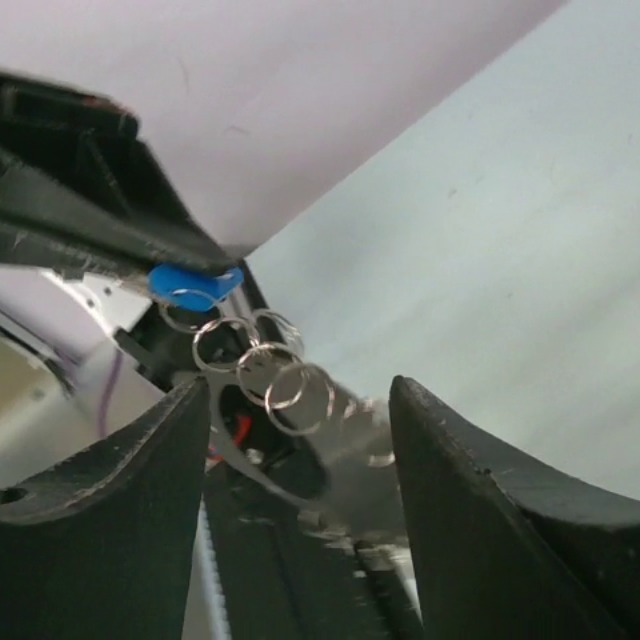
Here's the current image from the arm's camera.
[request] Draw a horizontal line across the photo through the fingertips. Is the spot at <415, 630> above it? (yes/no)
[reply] no
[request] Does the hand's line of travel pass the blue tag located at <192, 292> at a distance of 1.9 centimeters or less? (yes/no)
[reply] no
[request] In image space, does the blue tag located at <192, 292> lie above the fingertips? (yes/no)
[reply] yes
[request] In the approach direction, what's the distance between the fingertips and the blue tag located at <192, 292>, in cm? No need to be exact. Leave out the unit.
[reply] 4
